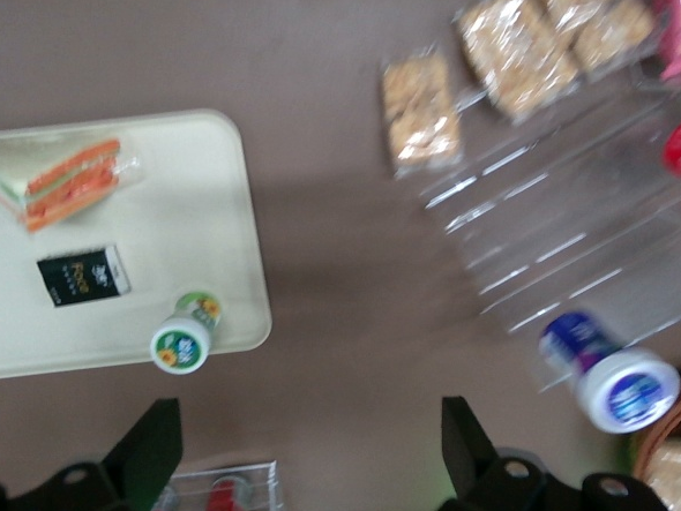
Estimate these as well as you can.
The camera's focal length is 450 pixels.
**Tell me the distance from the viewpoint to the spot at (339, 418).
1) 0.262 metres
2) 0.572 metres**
2) 0.572 metres

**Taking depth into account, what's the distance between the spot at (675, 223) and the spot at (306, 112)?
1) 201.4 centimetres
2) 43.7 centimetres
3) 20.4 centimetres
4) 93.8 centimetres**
2) 43.7 centimetres

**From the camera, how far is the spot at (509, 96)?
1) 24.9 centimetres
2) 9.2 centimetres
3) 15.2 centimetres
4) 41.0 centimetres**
4) 41.0 centimetres

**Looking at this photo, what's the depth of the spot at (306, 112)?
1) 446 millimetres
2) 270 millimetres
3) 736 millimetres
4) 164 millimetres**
1) 446 millimetres

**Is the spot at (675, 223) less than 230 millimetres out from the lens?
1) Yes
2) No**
2) No

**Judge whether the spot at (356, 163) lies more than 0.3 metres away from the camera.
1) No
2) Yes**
2) Yes

